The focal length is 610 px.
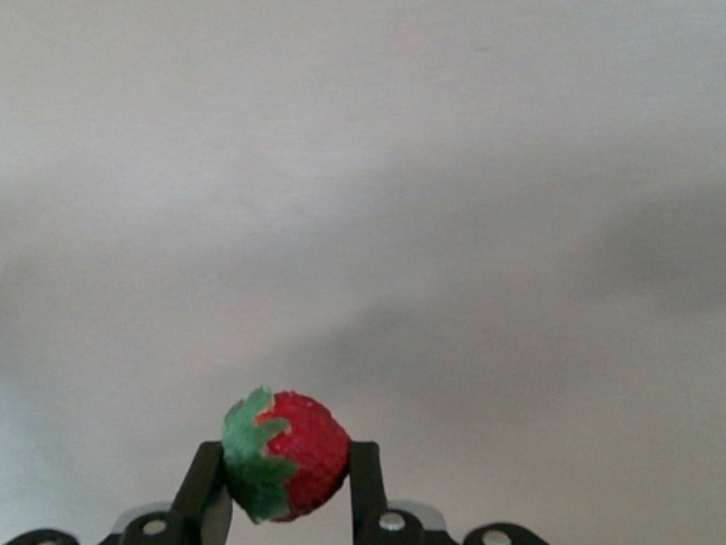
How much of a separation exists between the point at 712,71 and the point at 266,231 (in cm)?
19.2

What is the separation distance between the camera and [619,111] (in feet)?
0.719

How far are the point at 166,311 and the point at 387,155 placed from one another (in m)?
0.160

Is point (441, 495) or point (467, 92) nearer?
point (467, 92)

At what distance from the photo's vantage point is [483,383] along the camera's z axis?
0.270 meters

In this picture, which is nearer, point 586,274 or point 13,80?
point 586,274

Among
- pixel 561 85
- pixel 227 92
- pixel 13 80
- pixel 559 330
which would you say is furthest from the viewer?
pixel 13 80

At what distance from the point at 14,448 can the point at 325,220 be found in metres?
0.326

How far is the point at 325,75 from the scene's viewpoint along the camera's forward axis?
0.257 meters

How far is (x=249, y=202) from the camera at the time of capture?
29.2cm

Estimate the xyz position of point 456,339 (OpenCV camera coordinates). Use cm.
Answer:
(4.1, 2.9, 26.9)

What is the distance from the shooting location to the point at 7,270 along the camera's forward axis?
0.381 metres

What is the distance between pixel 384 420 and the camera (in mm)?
295

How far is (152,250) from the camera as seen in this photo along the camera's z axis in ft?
1.068

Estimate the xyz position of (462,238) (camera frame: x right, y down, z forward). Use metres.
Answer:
(0.041, -0.014, 0.255)

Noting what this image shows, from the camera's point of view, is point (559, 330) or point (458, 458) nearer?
point (559, 330)

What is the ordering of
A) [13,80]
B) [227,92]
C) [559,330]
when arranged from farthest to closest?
[13,80] → [227,92] → [559,330]

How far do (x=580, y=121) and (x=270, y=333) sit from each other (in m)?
0.175

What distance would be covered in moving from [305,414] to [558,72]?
6.19 inches

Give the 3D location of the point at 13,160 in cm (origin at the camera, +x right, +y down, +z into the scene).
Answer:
(-21.0, -6.8, 34.9)

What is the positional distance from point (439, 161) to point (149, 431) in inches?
9.72

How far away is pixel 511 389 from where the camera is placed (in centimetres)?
26.6

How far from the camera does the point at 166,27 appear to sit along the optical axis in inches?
11.02
